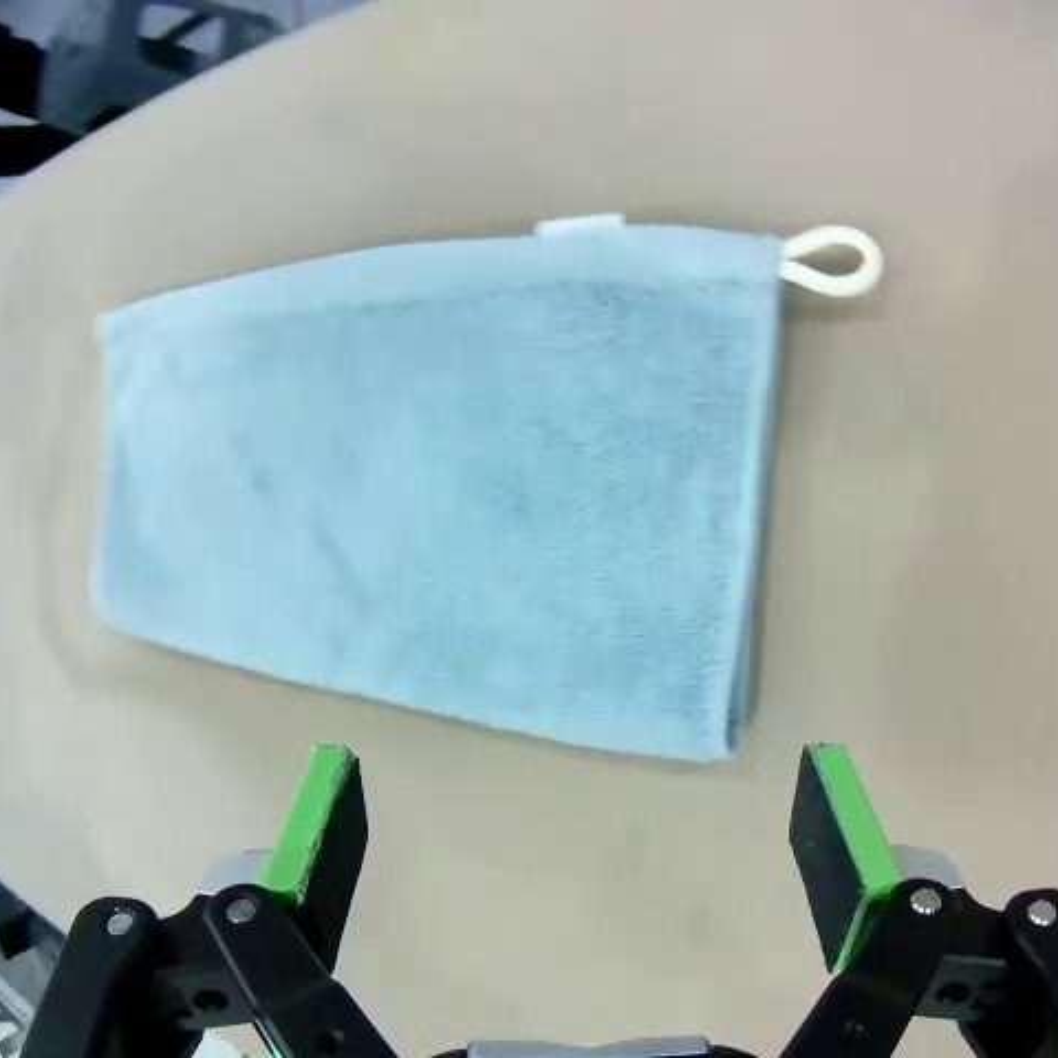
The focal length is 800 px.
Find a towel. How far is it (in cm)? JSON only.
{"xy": [450, 479], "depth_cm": 29.7}
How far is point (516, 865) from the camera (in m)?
0.310
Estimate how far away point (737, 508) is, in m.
0.250
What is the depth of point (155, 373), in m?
0.371
